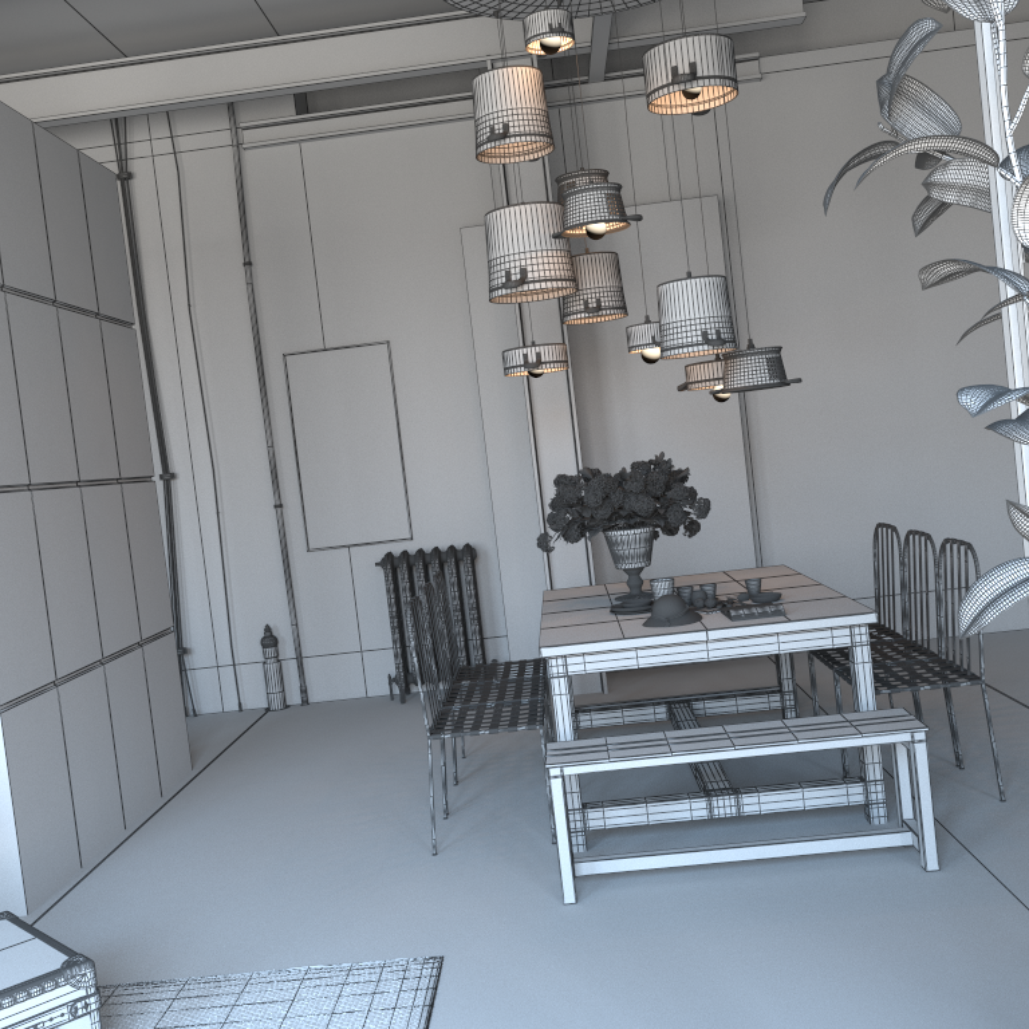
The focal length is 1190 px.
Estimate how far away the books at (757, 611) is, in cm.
458.7
